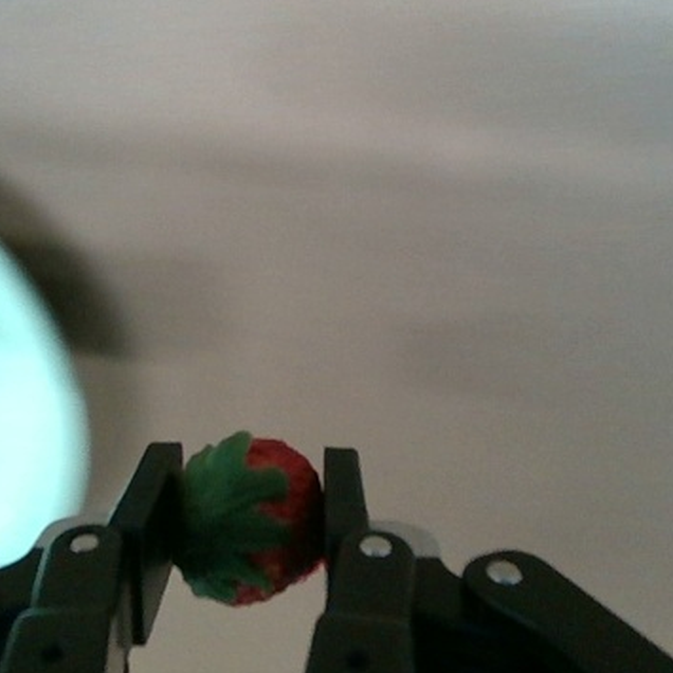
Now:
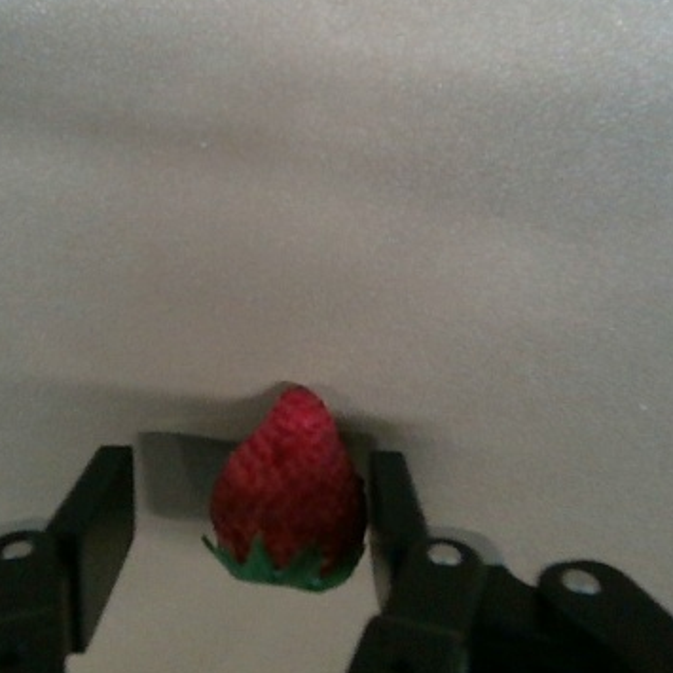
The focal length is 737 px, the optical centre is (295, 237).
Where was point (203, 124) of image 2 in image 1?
[664, 302]
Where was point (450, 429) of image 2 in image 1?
out of view
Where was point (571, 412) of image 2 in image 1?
out of view
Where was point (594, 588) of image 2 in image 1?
on the gripper
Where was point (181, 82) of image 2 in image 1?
[656, 280]
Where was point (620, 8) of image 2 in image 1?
out of view
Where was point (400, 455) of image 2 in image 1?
on the gripper
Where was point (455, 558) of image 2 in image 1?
on the gripper
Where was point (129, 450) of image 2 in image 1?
on the gripper
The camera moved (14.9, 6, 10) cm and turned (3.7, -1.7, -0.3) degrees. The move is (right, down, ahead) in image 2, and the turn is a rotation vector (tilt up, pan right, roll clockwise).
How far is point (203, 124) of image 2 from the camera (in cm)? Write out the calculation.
Match in image 1: (664, 302)
Lens distortion: small
Corrected for the turn = (664, 302) rotated by (-3.7, 1.7, 0.3) degrees = (694, 354)
Shift in x = 694 - 203 = 491 px
Pixels from centre = 694 - 295 = 399 px
Depth = (focal length * move right - pixels from centre * move ahead) / shift = (737 * 14.9 - 399 * 10) / 491 = (10981.3 - 3990) / 491 = 6991.3 / 491 = 14.2 cm
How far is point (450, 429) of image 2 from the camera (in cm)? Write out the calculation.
Match in image 1: out of view, so can't triangulate
Depth by eye ~ 15.5 cm
